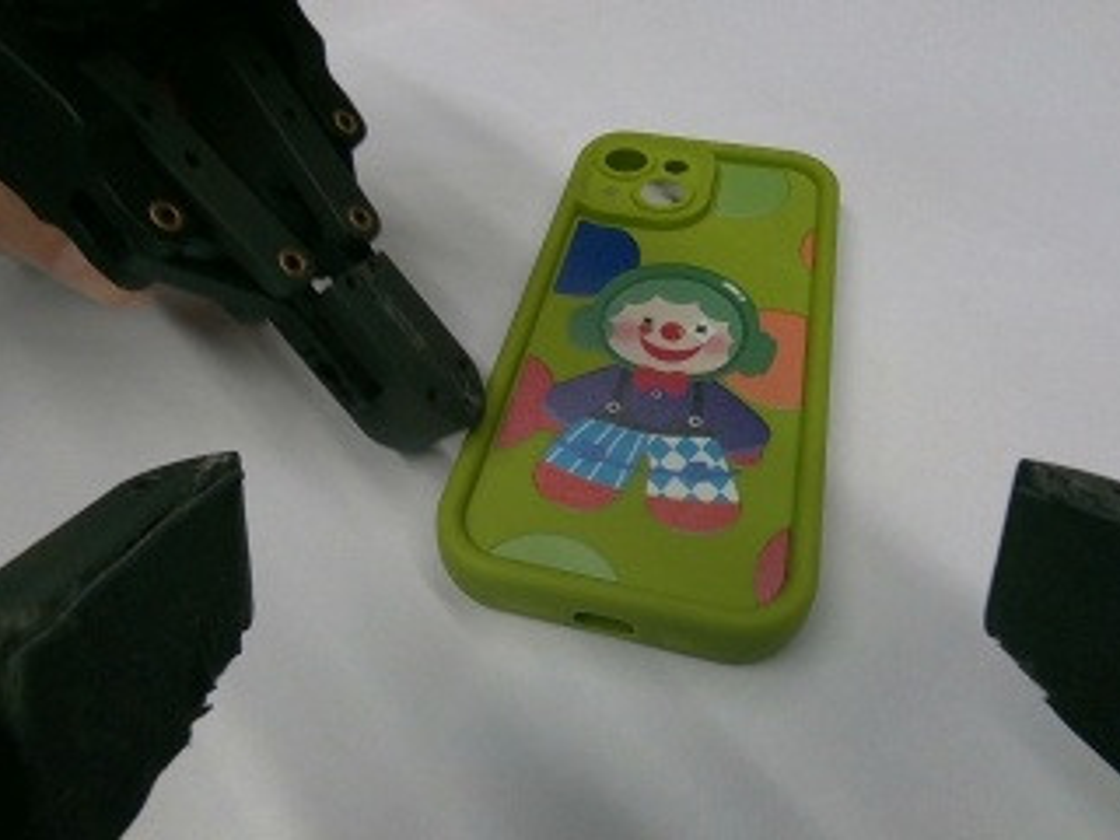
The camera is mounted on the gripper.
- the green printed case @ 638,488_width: 2.9 inches.
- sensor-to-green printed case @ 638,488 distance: 6.1 inches.
